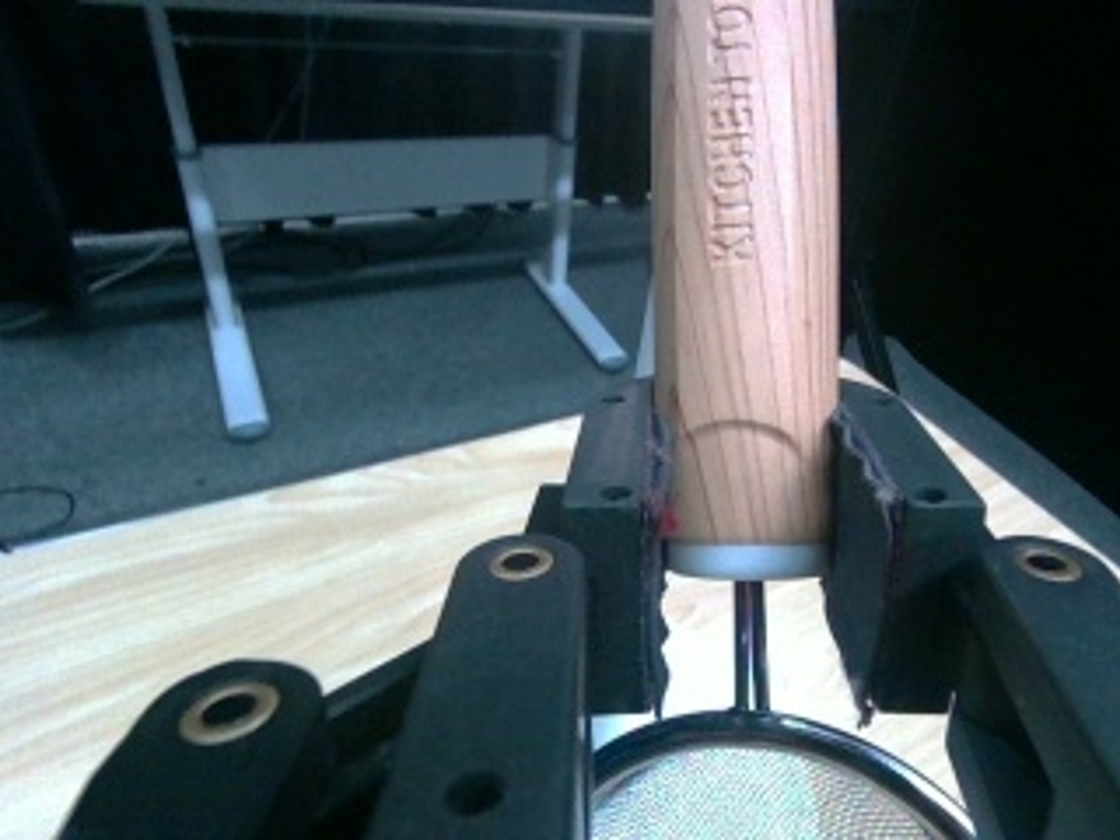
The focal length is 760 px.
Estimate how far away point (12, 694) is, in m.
0.339
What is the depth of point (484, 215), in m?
2.210
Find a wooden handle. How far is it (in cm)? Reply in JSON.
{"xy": [743, 50], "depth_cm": 9.5}
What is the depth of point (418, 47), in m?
1.641
